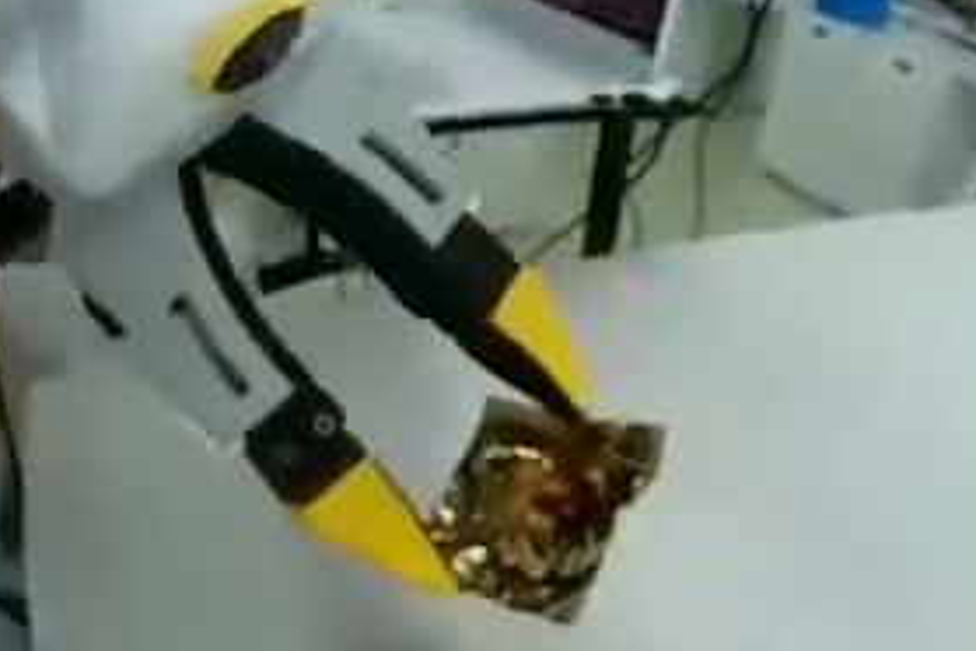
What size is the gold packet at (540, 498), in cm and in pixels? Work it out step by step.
Actual span ≈ 5.3 cm
Opposite edges: (489, 597), (576, 429)
Apparent span = sqrt((576 - 489)^2 + (597 - 429)^2) = 189 px
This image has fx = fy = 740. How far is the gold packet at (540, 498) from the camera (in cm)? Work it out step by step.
Depth = focal length * actual span / apparent span = 740 * 5.3 / 189 = 20.8 cm
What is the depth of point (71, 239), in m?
0.133
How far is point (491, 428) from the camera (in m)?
0.221
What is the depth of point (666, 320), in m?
0.477
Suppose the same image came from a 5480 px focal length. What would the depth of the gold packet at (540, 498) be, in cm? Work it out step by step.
Depth = focal length * actual span / apparent span = 5480 * 5.3 / 189 = 153.7 cm
